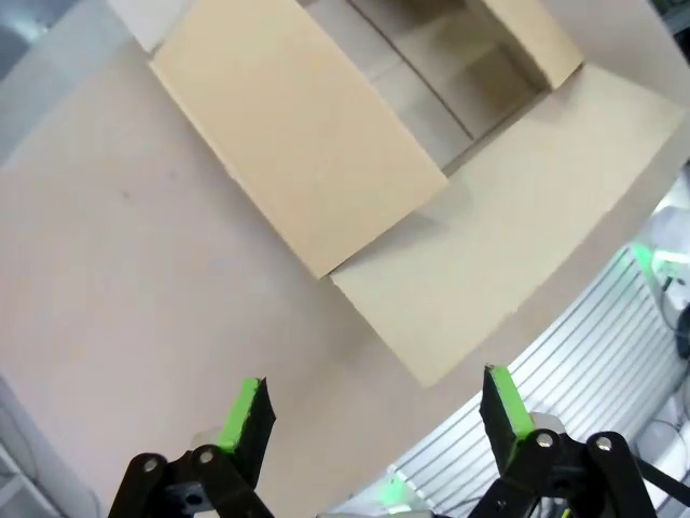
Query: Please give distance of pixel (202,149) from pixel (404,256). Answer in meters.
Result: Roughly 0.249m.
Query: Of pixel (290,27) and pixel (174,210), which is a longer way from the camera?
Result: Pixel (174,210).
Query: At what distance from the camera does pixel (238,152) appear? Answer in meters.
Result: Roughly 0.284m.
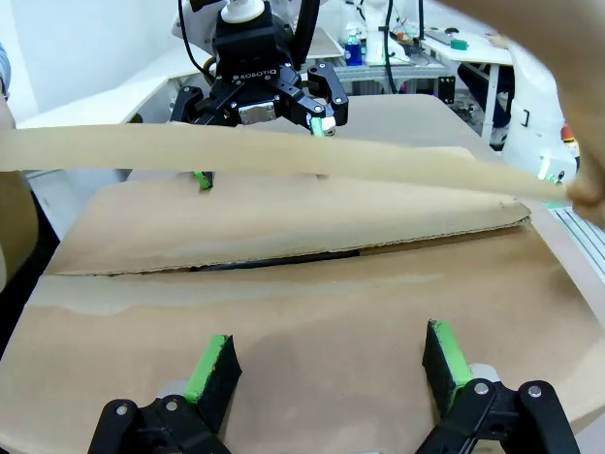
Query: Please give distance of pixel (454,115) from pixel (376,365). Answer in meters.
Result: Roughly 0.595m.
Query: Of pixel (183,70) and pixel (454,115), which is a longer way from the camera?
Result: Pixel (183,70).
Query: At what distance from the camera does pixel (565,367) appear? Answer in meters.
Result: Roughly 0.124m.
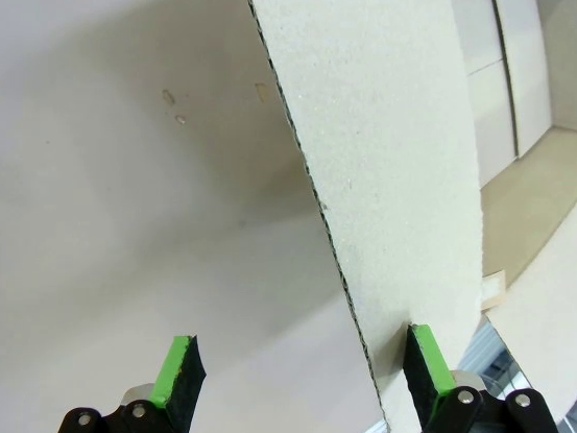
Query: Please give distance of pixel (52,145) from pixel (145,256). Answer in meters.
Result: Roughly 0.087m.
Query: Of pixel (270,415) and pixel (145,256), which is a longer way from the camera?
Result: Pixel (270,415).
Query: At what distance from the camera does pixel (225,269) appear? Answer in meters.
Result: Roughly 0.251m.
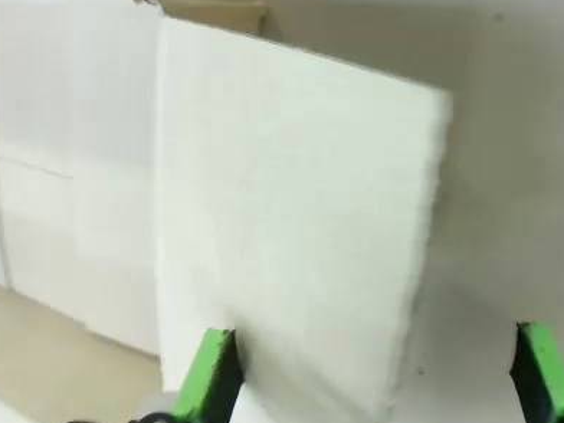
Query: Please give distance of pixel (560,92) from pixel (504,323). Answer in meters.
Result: Roughly 0.133m.
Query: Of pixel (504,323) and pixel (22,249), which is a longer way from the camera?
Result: Pixel (22,249).
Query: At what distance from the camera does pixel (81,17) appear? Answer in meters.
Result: Roughly 0.296m.
